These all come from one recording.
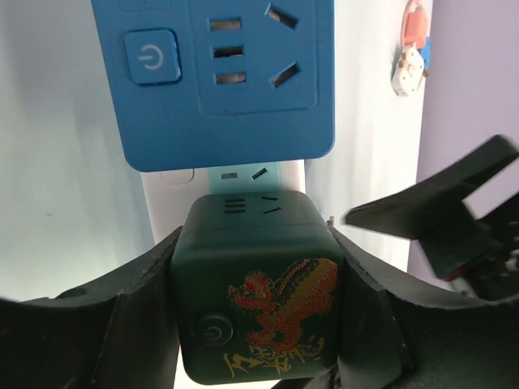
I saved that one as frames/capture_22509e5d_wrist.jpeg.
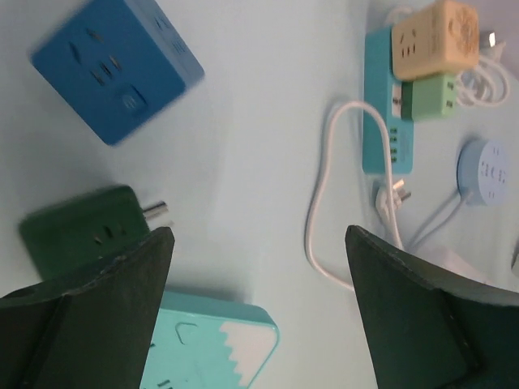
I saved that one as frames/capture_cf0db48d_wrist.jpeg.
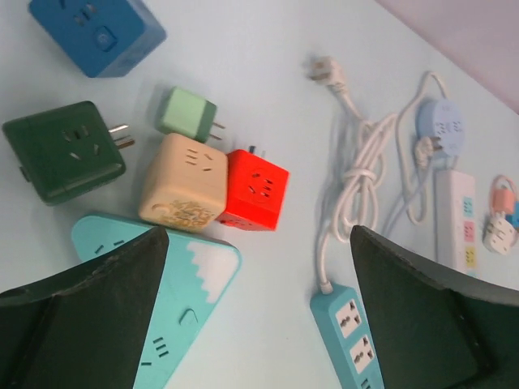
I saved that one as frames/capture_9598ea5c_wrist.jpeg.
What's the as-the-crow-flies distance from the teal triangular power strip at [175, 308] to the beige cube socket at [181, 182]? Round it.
10 cm
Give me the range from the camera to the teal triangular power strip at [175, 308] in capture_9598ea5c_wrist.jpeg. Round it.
25 cm
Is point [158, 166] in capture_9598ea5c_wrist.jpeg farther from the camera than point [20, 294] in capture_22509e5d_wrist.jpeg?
yes
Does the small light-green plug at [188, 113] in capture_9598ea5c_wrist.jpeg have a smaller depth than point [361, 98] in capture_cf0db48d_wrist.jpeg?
yes
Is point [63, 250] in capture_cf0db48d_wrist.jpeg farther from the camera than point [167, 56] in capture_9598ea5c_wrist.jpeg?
no
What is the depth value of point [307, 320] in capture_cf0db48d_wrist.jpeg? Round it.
31 cm
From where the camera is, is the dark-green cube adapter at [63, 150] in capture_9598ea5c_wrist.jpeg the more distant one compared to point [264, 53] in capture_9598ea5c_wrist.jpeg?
no
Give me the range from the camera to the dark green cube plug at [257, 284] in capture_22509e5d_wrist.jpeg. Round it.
9 cm
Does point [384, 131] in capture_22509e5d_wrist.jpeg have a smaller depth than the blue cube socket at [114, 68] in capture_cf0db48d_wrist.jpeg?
no
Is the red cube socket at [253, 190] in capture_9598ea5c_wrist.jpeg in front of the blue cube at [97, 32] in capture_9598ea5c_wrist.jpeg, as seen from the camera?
no
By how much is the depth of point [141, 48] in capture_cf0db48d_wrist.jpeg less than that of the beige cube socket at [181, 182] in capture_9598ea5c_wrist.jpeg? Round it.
9 cm
